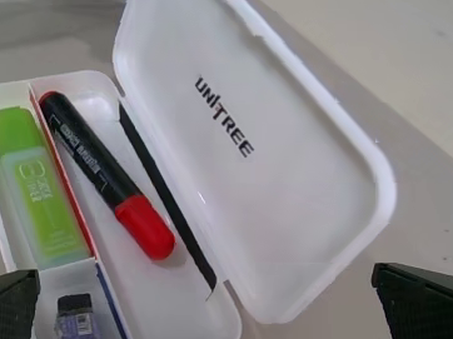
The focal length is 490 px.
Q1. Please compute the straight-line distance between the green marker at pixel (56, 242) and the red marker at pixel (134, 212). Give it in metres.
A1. 0.043 metres.

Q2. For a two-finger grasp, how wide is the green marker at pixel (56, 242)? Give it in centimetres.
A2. 2.6 centimetres.

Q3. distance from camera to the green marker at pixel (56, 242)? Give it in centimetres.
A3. 24.4 centimetres.

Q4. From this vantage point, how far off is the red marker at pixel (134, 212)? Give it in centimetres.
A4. 25.7 centimetres.

